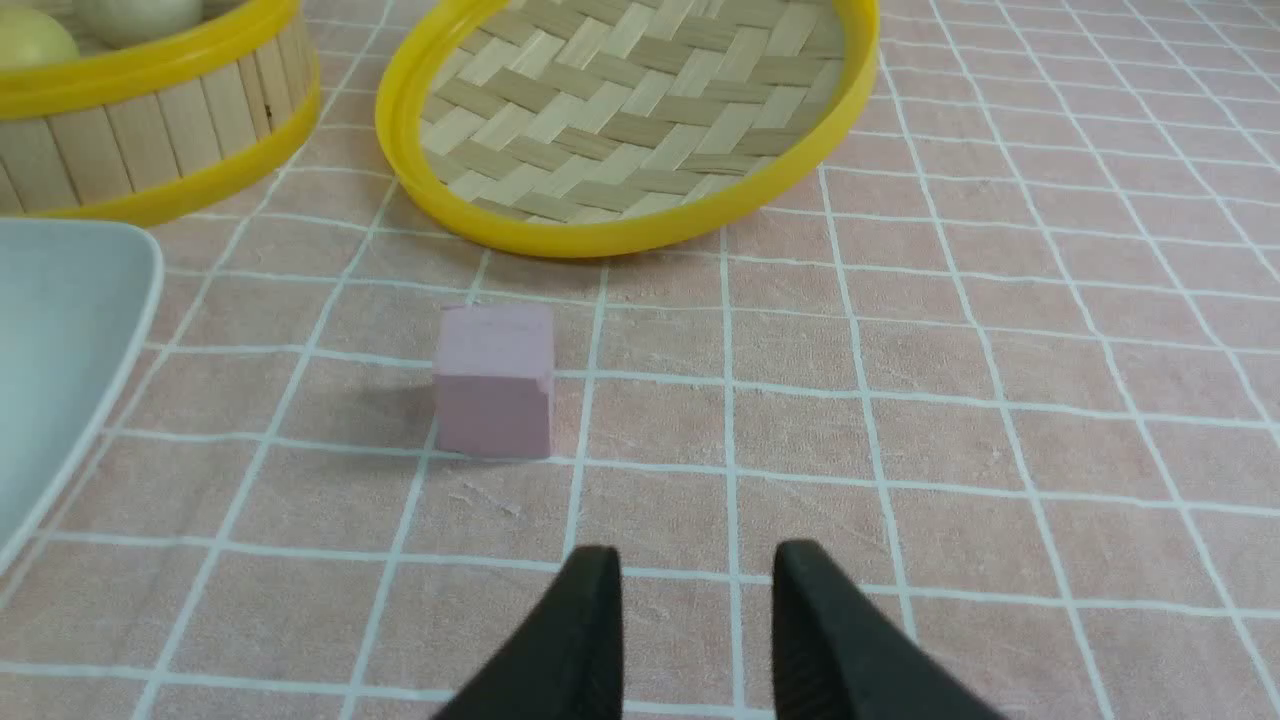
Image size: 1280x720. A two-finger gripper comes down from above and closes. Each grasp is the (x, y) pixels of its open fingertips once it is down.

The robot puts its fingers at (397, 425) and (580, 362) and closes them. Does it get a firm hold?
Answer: Yes

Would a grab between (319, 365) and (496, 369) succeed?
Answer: No

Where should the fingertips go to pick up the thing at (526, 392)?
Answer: [[409, 398], [589, 402]]

